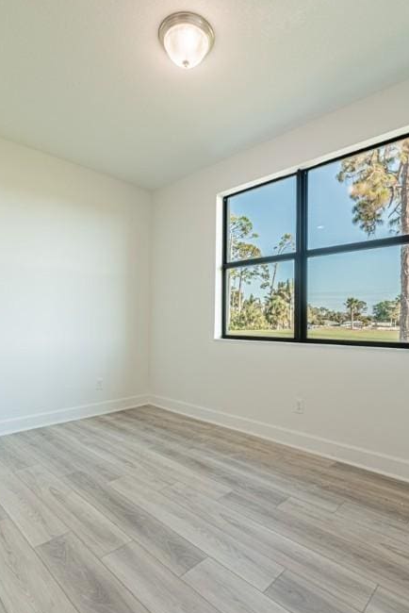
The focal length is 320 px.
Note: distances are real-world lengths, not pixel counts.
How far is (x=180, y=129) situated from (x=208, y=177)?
77cm

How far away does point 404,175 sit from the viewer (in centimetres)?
239

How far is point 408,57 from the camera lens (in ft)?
6.70

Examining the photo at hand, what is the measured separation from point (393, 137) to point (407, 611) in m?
2.80

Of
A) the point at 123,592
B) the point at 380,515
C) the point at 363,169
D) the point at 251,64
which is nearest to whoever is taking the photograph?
the point at 123,592

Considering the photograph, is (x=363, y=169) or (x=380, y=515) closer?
(x=380, y=515)

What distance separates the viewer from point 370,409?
7.67 ft

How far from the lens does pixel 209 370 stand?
11.5 ft

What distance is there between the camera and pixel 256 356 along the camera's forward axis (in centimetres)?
309

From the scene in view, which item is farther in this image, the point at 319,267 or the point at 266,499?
the point at 319,267

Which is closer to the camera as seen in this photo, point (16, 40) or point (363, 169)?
point (16, 40)

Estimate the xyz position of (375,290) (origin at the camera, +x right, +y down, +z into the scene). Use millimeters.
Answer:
(1342, -122, 2473)

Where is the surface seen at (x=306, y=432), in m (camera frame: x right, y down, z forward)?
(0.87, 1.06, 2.68)

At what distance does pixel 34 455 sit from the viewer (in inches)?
103

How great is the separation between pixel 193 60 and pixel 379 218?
1.72 metres

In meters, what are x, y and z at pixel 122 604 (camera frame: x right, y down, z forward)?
(-0.31, 1.12, 1.22)

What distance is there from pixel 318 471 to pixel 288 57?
112 inches

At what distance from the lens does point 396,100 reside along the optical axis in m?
2.29

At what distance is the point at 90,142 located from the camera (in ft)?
10.5

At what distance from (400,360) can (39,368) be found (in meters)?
3.27

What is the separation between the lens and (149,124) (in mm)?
2886

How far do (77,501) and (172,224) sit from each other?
3.06 meters

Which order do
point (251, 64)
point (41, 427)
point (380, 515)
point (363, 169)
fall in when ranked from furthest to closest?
point (41, 427), point (363, 169), point (251, 64), point (380, 515)
